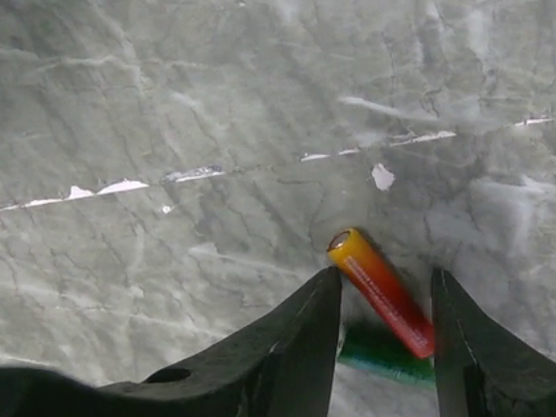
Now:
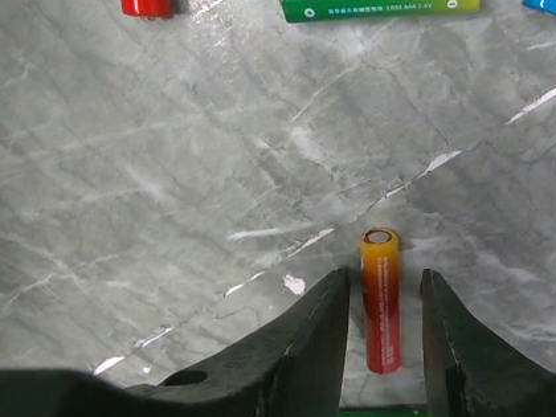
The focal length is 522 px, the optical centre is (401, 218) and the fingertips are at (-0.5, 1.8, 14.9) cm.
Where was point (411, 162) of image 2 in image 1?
out of view
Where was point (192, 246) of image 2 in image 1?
[294, 92]
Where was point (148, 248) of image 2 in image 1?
[244, 73]
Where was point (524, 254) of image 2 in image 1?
out of view
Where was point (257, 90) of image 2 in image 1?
out of view
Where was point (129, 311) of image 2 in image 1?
[181, 136]
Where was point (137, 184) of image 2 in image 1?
out of view
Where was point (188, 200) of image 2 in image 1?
[318, 38]
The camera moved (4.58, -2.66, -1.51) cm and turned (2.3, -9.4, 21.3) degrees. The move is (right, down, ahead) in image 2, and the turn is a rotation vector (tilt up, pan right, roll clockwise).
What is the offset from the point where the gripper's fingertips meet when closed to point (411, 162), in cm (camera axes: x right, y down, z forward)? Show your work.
Same point in image 1: out of view, so can't triangulate
Depth by eye ≈ 13.6 cm
Right of the camera = (x − centre x) × depth ÷ focal length = (411 − 401) × 13.6 ÷ 522 = 0.3 cm
Down from the camera = (y − centre y) × depth ÷ focal length = (162 − 218) × 13.6 ÷ 522 = -1.5 cm
Offset = (right, down, depth) − fingertips = (0.3, -1.5, 13.6) − (-0.5, 1.8, 14.9) = (0.8, -3.3, -1.3) cm
Between the fingers? no
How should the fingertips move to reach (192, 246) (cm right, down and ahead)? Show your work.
Same point in image 1: (294, 92)
Lens distortion: small
Without the rotation = (294, 92) rotated by (-2.3, 9.4, -21.3) degrees = (347, 147)
Shift in x = 347 − 192 = 155 px
Pixels from centre = 347 − 401 = -54 px
Depth = (focal length × move right − pixels from centre × move ahead) ÷ shift = (522 × 4.58 − (-54) × (-1.51)) ÷ 155 = (2390.76 − 81.54) ÷ 155 = 2309.22 ÷ 155 = 14.9 cm
Right of the camera = (x − centre x) × depth ÷ focal length = (192 − 401) × 14.9 ÷ 522 = -6.0 cm
Down from the camera = (y − centre y) × depth ÷ focal length = (246 − 218) × 14.9 ÷ 522 = 0.8 cm
Offset = (right, down, depth) − fingertips = (-6.0, 0.8, 14.9) − (-0.5, 1.8, 14.9) = (-5.5, -1.0, 0.0) cm
Between the fingers? no
